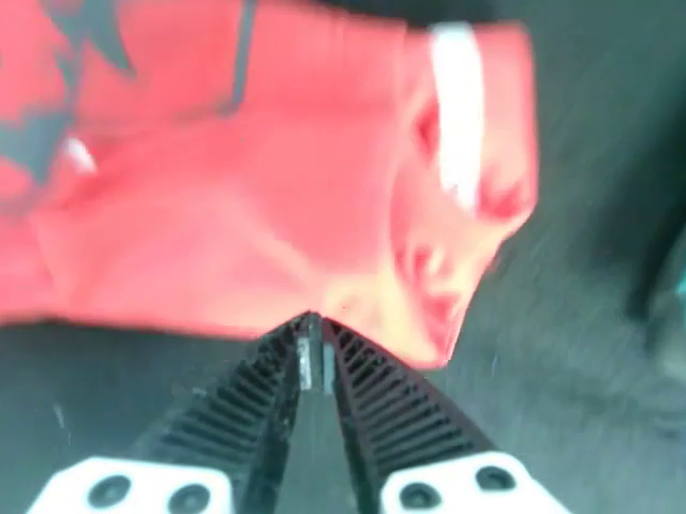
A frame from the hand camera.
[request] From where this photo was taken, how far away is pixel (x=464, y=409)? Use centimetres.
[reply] ~21.0 cm
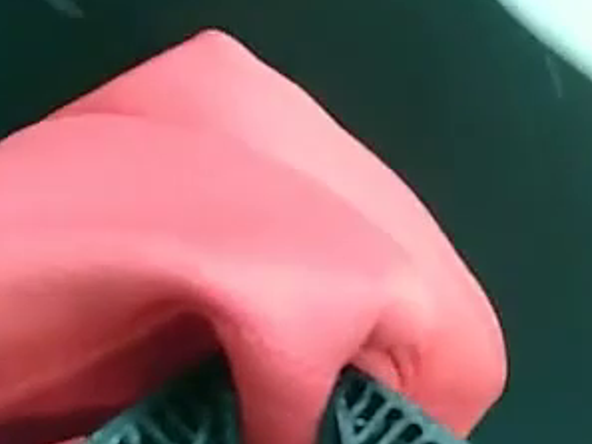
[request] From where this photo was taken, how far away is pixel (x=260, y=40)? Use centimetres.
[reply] ~36.4 cm
